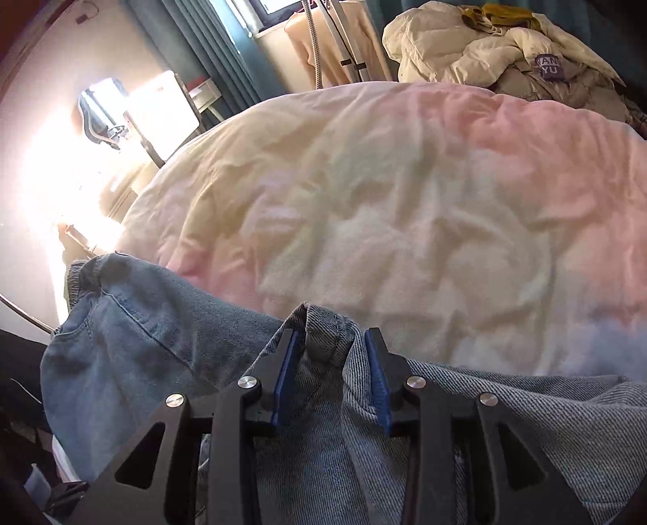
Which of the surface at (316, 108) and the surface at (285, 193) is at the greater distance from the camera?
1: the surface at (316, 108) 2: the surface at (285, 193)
1
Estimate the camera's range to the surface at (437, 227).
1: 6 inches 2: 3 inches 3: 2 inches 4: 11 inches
1
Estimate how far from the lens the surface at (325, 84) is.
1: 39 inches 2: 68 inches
1
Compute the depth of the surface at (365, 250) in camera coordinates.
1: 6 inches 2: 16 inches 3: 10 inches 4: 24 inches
1
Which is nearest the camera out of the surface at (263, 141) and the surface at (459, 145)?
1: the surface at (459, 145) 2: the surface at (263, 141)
1
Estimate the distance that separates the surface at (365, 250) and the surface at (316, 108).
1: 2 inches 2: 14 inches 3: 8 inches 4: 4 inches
3
